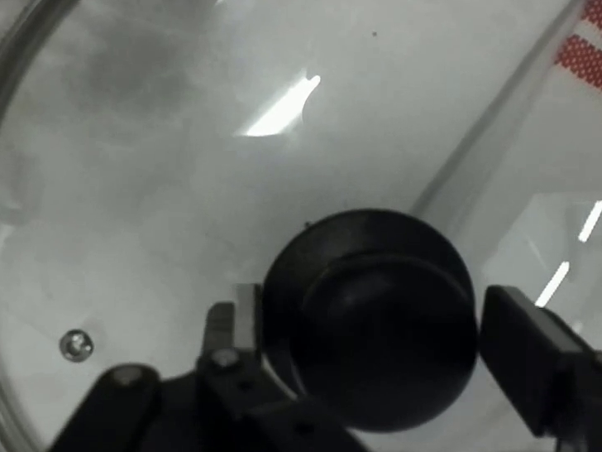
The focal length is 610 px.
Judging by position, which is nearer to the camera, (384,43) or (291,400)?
(291,400)

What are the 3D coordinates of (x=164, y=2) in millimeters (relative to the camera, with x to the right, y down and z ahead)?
(-40, -66, 180)

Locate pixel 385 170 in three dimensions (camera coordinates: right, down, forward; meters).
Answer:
(0.027, -0.018, 0.195)

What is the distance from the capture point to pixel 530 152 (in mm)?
197

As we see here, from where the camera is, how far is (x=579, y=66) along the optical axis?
0.193 m

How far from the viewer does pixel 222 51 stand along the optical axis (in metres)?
0.184

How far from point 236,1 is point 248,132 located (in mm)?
38

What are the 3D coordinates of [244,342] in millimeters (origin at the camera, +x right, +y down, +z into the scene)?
(-13, 26, 132)

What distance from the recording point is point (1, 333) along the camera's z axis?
0.197 metres

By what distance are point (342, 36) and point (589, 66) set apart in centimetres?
7.6

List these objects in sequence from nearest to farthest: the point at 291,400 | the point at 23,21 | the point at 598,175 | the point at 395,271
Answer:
the point at 291,400, the point at 395,271, the point at 23,21, the point at 598,175

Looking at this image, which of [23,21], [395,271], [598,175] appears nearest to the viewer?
[395,271]

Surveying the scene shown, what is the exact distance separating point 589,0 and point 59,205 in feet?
0.568

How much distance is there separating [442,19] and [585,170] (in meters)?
0.066

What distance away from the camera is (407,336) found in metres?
0.152

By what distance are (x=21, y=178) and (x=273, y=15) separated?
0.093 m

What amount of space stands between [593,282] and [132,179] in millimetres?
155

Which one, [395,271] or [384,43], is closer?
[395,271]

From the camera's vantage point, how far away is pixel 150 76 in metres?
0.184

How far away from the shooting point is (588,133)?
0.197m

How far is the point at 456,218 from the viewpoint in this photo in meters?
0.200

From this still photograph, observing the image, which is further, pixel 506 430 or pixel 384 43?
pixel 506 430

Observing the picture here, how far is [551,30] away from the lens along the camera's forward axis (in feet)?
0.623
